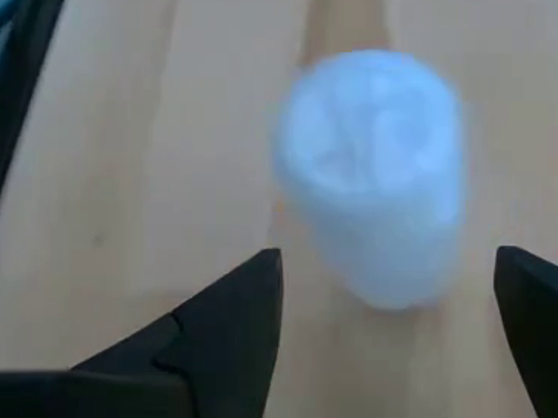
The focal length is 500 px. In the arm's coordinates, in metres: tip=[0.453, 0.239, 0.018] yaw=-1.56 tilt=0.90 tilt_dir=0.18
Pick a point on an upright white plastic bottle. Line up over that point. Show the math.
Upright white plastic bottle: at (371, 174)
Going straight down, the gripper lands at: (398, 266)
Gap right in the image: about 0.000 m
Gap up in the image: about 0.006 m
Image right, in the arm's axes = (cos(yaw), sin(yaw)) = (cos(-1.56), sin(-1.56)) = (0.011, -1.000)
Image up, in the arm's axes = (-sin(yaw), cos(yaw)) = (1.000, 0.011)
Move = gap right * image right + gap up * image up = 0.000 * (0.011, -1.000) + 0.006 * (1.000, 0.011) = (0.006, 0.000) m
New position = tip + move = (0.453, 0.239) + (0.006, 0.000) = (0.459, 0.239) m
Distance to move = sqrt(0.006^2 + 0.000^2) = 0.006 m
Lined up already (within 0.02 m)? 0.006 < 0.02, so yes
